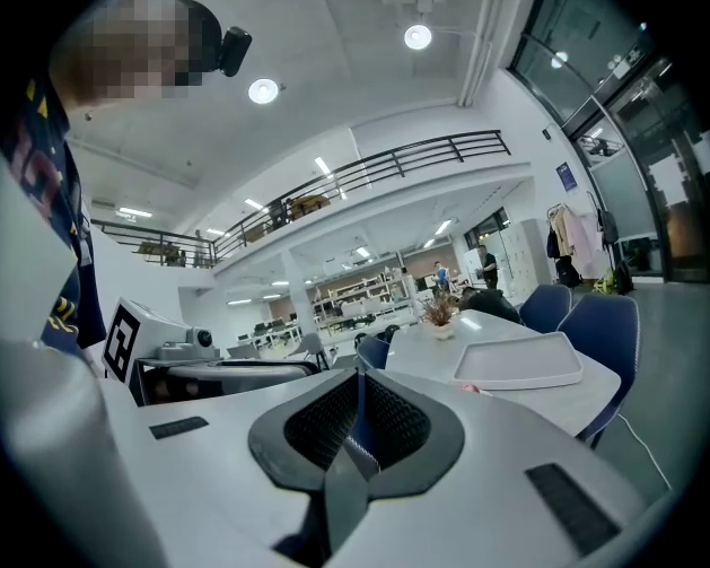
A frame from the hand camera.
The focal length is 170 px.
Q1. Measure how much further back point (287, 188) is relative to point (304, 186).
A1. approximately 214 centimetres

